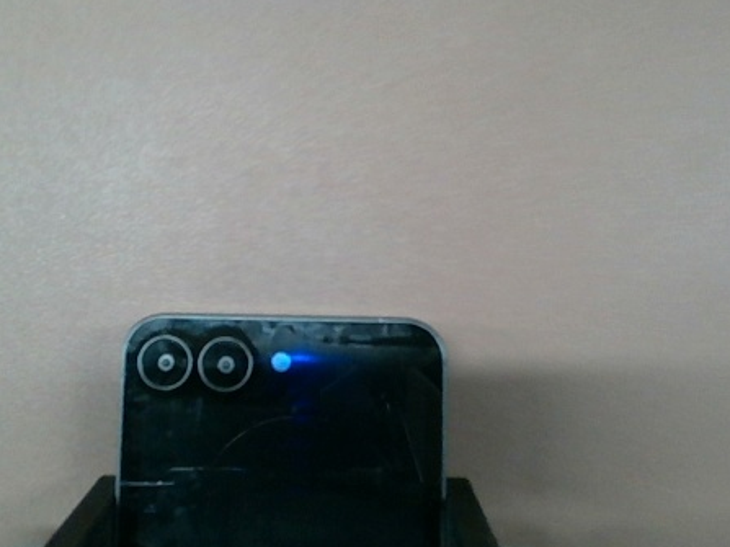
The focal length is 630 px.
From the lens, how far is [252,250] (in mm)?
163

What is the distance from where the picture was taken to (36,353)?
157 mm

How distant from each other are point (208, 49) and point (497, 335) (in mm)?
107

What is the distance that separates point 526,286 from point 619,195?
1.40 inches

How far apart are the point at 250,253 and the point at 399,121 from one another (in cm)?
5.2

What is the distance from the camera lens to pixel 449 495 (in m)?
0.142

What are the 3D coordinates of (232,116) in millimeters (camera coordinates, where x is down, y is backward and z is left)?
(-41, -164, 35)

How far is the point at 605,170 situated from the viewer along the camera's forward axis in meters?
0.173

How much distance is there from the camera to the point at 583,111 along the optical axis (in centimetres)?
17.3

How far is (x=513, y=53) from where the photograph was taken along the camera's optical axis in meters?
0.172

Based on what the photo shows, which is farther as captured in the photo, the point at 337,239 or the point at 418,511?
the point at 337,239

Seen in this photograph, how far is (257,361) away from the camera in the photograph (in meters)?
0.143

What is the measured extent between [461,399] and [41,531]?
11.3 cm

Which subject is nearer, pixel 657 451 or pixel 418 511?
pixel 418 511

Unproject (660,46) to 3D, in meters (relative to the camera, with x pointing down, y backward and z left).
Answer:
(-0.062, -0.176, -0.080)

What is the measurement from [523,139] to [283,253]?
7.1 centimetres

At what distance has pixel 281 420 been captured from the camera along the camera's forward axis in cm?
14.2

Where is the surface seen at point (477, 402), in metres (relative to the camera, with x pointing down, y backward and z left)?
(0.034, -0.167, -0.029)

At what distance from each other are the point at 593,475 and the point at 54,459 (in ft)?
0.459

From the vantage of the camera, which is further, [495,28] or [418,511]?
[495,28]

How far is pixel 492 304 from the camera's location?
0.168m
